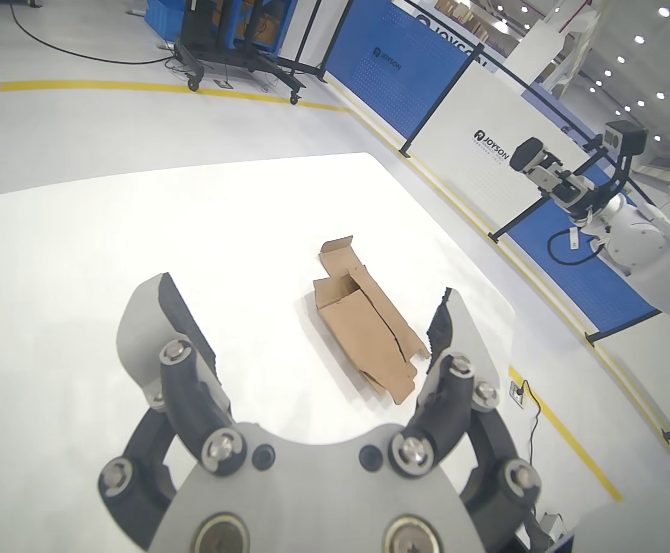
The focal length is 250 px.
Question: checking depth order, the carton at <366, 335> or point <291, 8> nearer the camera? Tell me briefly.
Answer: Looks like the carton at <366, 335>.

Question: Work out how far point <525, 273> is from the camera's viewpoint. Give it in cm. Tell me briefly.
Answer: Approximately 255 cm.

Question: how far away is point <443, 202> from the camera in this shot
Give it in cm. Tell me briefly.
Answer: About 263 cm.

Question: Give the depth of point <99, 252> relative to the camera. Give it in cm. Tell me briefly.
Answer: Depth: 23 cm.

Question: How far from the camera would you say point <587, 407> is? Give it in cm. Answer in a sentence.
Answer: The depth is 170 cm.

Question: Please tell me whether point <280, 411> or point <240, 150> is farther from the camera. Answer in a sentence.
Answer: Point <240, 150> is further.

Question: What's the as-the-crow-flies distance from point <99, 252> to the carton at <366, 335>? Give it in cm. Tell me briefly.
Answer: Around 29 cm.

